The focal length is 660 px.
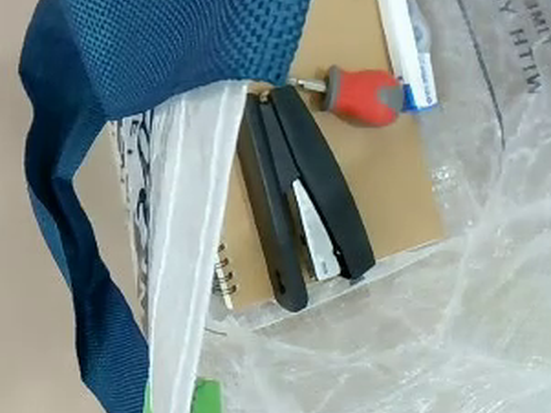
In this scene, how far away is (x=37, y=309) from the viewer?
37.6 cm

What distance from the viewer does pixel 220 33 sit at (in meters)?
0.101

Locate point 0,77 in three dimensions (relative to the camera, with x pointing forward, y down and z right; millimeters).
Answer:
(360, -78, -160)

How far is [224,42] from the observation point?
101 millimetres

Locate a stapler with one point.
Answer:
[317, 201]

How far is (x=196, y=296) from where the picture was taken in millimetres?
106

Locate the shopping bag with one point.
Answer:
(493, 377)

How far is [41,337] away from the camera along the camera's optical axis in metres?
0.377

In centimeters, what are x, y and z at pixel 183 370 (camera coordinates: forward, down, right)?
(10.6, 2.7, -1.5)

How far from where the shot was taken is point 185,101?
10.8 centimetres

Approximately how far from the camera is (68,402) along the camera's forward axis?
1.264ft

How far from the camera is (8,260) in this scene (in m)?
0.369
